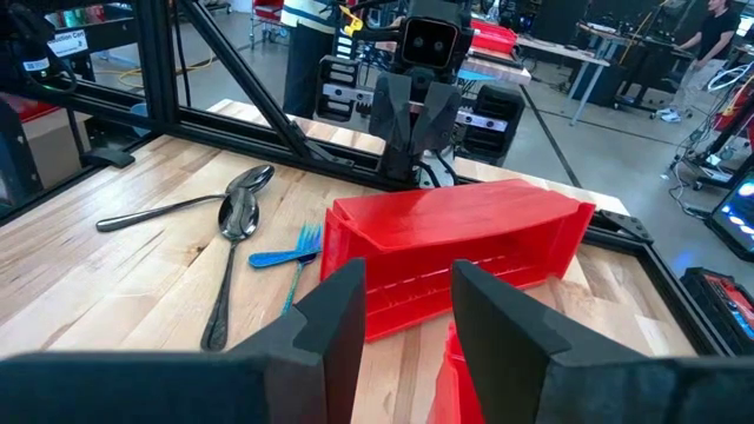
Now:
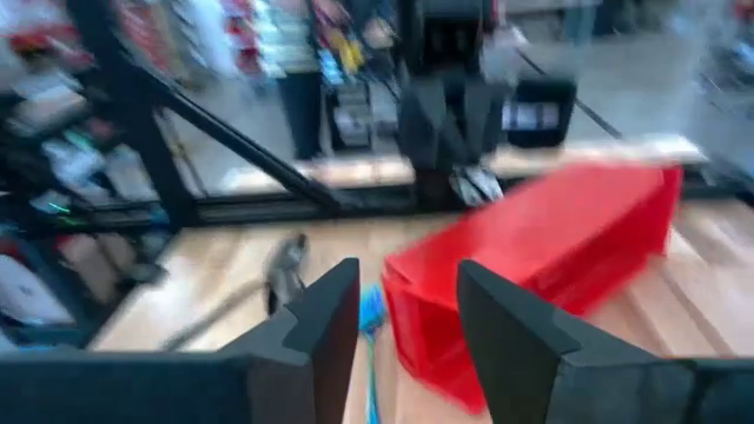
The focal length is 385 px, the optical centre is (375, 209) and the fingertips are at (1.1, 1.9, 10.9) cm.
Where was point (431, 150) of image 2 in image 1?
[390, 130]
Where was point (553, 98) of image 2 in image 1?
[502, 115]
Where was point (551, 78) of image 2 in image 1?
[507, 96]
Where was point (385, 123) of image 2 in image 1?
[363, 97]
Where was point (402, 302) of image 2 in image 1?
[337, 232]
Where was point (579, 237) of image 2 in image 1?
[492, 230]
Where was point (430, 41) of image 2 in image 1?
[411, 38]
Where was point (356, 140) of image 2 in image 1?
[337, 105]
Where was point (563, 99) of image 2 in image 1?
[511, 119]
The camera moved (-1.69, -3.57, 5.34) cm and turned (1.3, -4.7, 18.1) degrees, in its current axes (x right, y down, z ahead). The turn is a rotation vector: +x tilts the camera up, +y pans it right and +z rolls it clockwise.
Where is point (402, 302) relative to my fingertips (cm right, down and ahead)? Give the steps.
Match in image 1: (337, 232)
Lens distortion: small
Corrected for the turn = (337, 232) rotated by (-1.3, 4.7, -18.1) degrees = (379, 246)
Parallax in y = 246 - 302 = -56 px
Pixels from centre = 246 - 209 = 37 px
Depth = (focal length * move down - pixels from centre * move ahead) / parallax = (385 * (-3.57) - 37 * 5.34) / (-56) = (-1374.45 - 197.58) / (-56) = -1572.03 / (-56) = 28.1 cm
Right of the camera = (x - centre x) * depth / focal length = (402 - 375) * 28.1 / 385 = 2.0 cm
Down from the camera = (y - centre y) * depth / focal length = (302 - 209) * 28.1 / 385 = 6.8 cm
From the fingertips = (right, down, depth) - fingertips = (2.0, 6.8, 28.1) - (1.1, 1.9, 10.9) = (0.9, 4.9, 17.2) cm
Between the fingers? no
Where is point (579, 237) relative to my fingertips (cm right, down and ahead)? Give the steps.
Match in image 1: (492, 230)
Lens distortion: small
Corrected for the turn = (492, 230) rotated by (-1.3, 4.7, -18.1) degrees = (529, 196)
Parallax in x = 529 - 579 = -50 px
Pixels from centre = 529 - 375 = 154 px
Depth = (focal length * move right - pixels from centre * move ahead) / parallax = (385 * (-1.69) - 154 * 5.34) / (-50) = (-650.65 - 822.36) / (-50) = -1473.01 / (-50) = 29.5 cm
Right of the camera = (x - centre x) * depth / focal length = (579 - 375) * 29.5 / 385 = 15.6 cm
Down from the camera = (y - centre y) * depth / focal length = (237 - 209) * 29.5 / 385 = 2.1 cm
From the fingertips = (right, down, depth) - fingertips = (15.6, 2.1, 29.5) - (1.1, 1.9, 10.9) = (14.5, 0.2, 18.6) cm
Between the fingers? no
